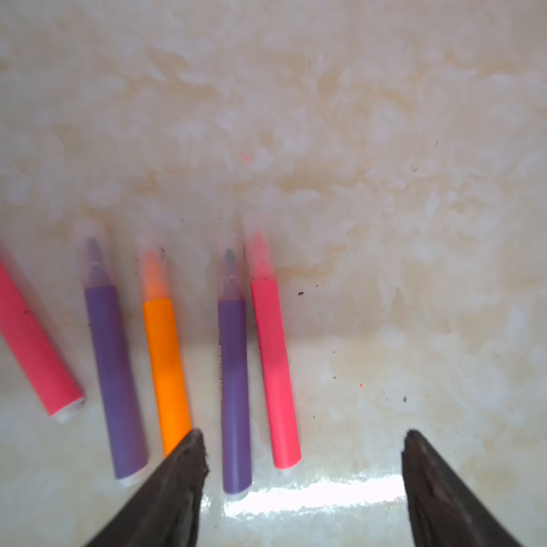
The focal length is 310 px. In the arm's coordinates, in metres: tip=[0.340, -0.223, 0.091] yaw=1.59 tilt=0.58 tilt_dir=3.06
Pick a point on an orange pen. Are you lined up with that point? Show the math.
Orange pen: pixel (174, 415)
Where the gripper would land: (289, 390)
Offset right in the picture ≈ -0.060 m
Offset up in the picture ≈ -0.011 m
Picture right, in the arm's axes = (cos(yaw), sin(yaw)) = (cos(1.59), sin(1.59)) = (-0.019, 1.000)
Picture up, in the arm's axes = (-sin(yaw), cos(yaw)) = (-1.000, -0.019)
Move = offset right × picture right + offset up × picture up = -0.060 × (-0.019, 1.000) + (-0.011) × (-1.000, -0.019) = (0.012, -0.060) m
Goal = tip + move = (0.340, -0.223) + (0.012, -0.060) = (0.352, -0.283) m
Length of the move = √(0.012² + (-0.060)²) = 0.061 m
Lined up (within 0.02 m)? 0.061 ≥ 0.02, so no
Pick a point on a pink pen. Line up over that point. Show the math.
Pink pen: pixel (265, 295)
Where the gripper would land: (289, 390)
Offset right in the picture ≈ -0.013 m
Offset up in the picture ≈ 0.047 m
Picture right, in the arm's axes = (cos(yaw), sin(yaw)) = (cos(1.59), sin(1.59)) = (-0.019, 1.000)
Picture up, in the arm's axes = (-sin(yaw), cos(yaw)) = (-1.000, -0.019)
Move = offset right × picture right + offset up × picture up = -0.013 × (-0.019, 1.000) + 0.047 × (-1.000, -0.019) = (-0.047, -0.014) m
Goal = tip + move = (0.340, -0.223) + (-0.047, -0.014) = (0.293, -0.237) m
Length of the move = √((-0.047)² + (-0.014)²) = 0.049 m
Lined up to begin with (within 0.02 m)? 0.049 ≥ 0.02, so no
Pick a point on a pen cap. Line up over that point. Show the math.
Pen cap: pixel (89, 230)
Where the gripper would land: (289, 390)
Offset right in the picture ≈ -0.114 m
Offset up in the picture ≈ 0.083 m
Picture right, in the arm's axes = (cos(yaw), sin(yaw)) = (cos(1.59), sin(1.59)) = (-0.019, 1.000)
Picture up, in the arm's axes = (-sin(yaw), cos(yaw)) = (-1.000, -0.019)
Move = offset right × picture right + offset up × picture up = -0.114 × (-0.019, 1.000) + 0.083 × (-1.000, -0.019) = (-0.081, -0.116) m
Goal = tip + move = (0.340, -0.223) + (-0.081, -0.116) = (0.259, -0.339) m
Length of the move = √((-0.081)² + (-0.116)²) = 0.141 m
Lined up to begin with (within 0.02 m)? 0.141 ≥ 0.02, so no
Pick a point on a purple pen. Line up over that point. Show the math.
Purple pen: pixel (232, 302)
Where the gripper would land: (289, 390)
Offset right in the picture ≈ -0.031 m
Offset up in the picture ≈ 0.044 m
Picture right, in the arm's axes = (cos(yaw), sin(yaw)) = (cos(1.59), sin(1.59)) = (-0.019, 1.000)
Picture up, in the arm's axes = (-sin(yaw), cos(yaw)) = (-1.000, -0.019)
Move = offset right × picture right + offset up × picture up = -0.031 × (-0.019, 1.000) + 0.044 × (-1.000, -0.019) = (-0.043, -0.032) m
Goal = tip + move = (0.340, -0.223) + (-0.043, -0.032) = (0.297, -0.255) m
Length of the move = √((-0.043)² + (-0.032)²) = 0.054 m
Lined up to begin with (within 0.02 m)? 0.054 ≥ 0.02, so no
